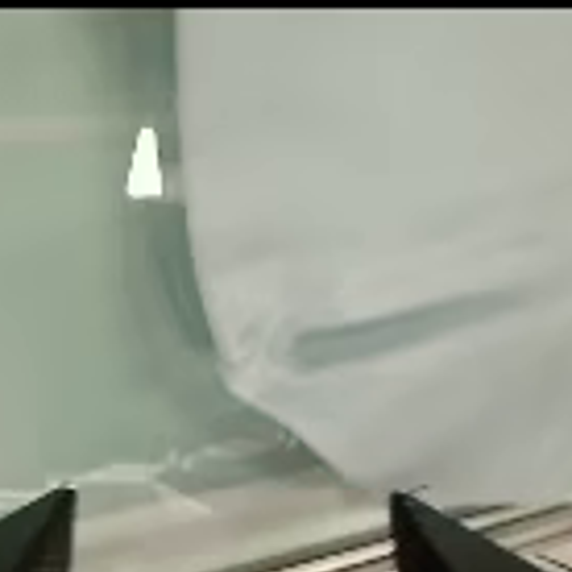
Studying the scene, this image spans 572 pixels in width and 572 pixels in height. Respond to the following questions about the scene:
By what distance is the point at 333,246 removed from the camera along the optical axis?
0.842ft

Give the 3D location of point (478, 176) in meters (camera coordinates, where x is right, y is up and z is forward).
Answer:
(0.050, 0.028, 0.265)

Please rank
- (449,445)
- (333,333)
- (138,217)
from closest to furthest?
1. (138,217)
2. (333,333)
3. (449,445)

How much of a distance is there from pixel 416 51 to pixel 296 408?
0.377 feet

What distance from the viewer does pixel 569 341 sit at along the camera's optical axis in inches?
13.59

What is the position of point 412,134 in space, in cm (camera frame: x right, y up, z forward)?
(3.0, 3.6, 24.3)

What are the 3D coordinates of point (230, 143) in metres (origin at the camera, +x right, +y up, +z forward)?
(-0.012, 0.031, 0.220)

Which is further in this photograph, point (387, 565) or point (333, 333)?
point (387, 565)

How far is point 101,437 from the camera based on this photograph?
0.264 metres

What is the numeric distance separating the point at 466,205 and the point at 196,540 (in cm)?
13.9

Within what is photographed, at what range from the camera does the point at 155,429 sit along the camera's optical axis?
0.273m

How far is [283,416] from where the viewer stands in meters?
0.294

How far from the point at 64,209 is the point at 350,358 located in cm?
11.0

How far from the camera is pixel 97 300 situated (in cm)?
23.3

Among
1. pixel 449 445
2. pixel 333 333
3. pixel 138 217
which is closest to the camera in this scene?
pixel 138 217

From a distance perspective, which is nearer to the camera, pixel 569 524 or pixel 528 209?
pixel 528 209

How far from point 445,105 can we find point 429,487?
0.173 metres

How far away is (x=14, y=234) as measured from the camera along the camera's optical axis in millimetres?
211

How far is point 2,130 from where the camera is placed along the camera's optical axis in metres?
0.194

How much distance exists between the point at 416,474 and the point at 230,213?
162 millimetres

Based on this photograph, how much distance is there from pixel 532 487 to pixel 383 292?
16.8 centimetres

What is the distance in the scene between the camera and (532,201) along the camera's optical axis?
11.13 inches

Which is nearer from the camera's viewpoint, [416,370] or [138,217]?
[138,217]
